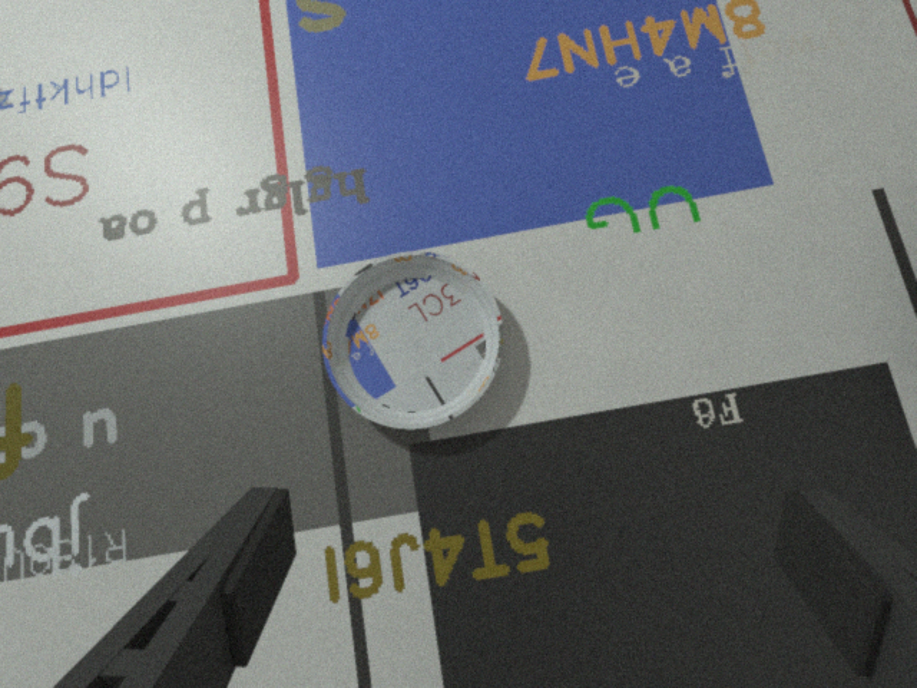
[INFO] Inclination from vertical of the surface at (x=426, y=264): 31 degrees
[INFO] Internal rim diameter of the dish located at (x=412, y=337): 5.0cm
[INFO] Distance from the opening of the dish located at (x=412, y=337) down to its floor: 0.7cm
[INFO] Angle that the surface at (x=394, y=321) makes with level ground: 0 degrees
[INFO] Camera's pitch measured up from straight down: 13 degrees
